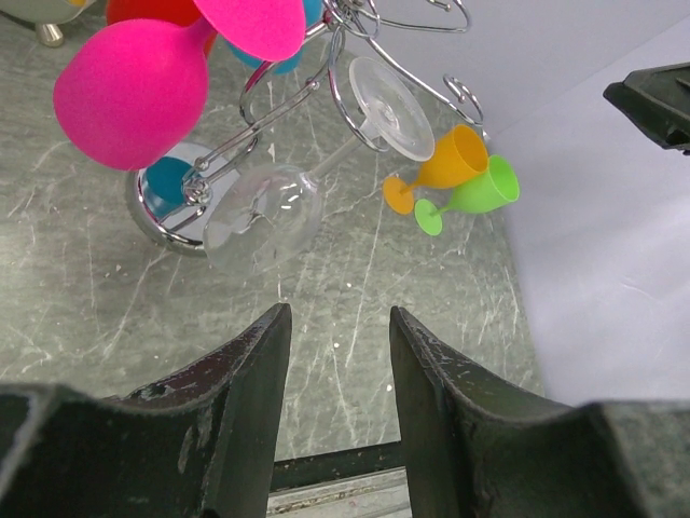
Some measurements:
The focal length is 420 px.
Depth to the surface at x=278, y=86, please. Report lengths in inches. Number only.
26.4
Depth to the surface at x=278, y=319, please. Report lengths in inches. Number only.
5.1
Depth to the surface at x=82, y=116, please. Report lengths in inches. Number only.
10.4
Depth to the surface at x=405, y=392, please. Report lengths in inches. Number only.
4.6
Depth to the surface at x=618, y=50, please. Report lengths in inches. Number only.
33.0
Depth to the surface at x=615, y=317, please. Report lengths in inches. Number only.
31.5
